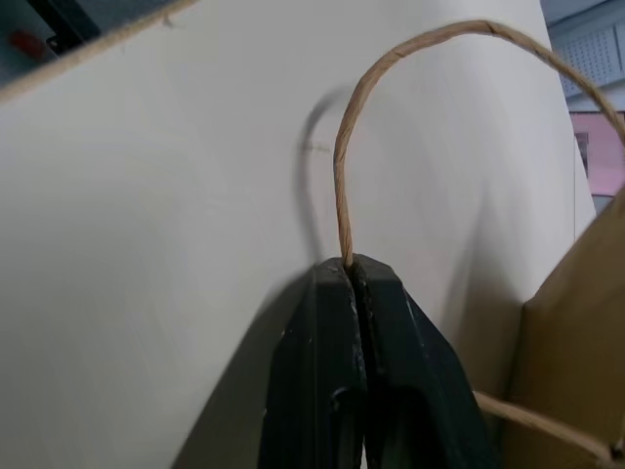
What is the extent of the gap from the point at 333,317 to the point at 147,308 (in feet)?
0.11

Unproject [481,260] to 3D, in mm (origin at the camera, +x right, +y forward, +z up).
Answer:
(78, 171, -12)

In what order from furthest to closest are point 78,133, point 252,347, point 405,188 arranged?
point 405,188, point 252,347, point 78,133

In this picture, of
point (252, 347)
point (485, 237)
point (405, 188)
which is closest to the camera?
point (252, 347)

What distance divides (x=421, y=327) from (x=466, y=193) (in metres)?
0.11

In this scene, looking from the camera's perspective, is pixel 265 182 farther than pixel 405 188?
No

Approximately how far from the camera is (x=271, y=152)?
0.09 metres

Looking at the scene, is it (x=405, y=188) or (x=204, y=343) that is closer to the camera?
(x=204, y=343)

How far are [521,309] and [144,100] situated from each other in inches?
8.31

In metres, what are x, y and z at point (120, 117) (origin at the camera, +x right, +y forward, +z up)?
(-0.032, 0.065, 0.020)

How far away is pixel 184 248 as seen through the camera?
7.2cm

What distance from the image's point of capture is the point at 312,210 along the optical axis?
0.10 meters

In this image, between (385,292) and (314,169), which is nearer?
(385,292)

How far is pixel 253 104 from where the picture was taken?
0.289 ft

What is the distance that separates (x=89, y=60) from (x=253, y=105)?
3.4cm

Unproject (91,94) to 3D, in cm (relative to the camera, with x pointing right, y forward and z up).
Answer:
(-3.6, 6.3, 2.3)

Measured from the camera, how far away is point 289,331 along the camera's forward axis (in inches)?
3.02

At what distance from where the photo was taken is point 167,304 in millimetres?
70

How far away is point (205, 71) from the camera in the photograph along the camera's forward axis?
0.256 feet

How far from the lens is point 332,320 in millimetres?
71

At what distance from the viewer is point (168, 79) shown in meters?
0.07

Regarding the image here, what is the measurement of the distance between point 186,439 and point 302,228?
51mm
